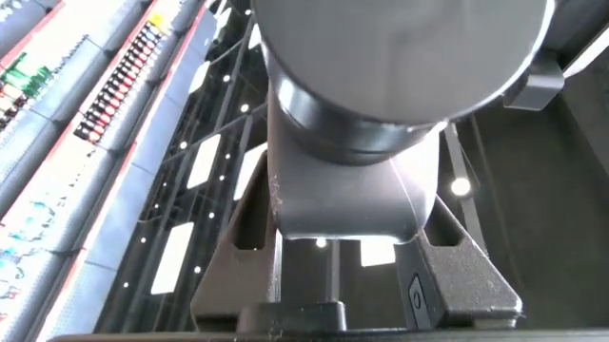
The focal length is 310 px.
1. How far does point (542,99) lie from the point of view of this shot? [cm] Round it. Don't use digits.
nineteen centimetres
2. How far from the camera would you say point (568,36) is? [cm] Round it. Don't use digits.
eighteen centimetres
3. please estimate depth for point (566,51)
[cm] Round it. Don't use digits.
nineteen centimetres
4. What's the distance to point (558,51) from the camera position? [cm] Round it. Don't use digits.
nineteen centimetres
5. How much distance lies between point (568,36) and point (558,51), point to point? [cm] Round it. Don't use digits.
one centimetre
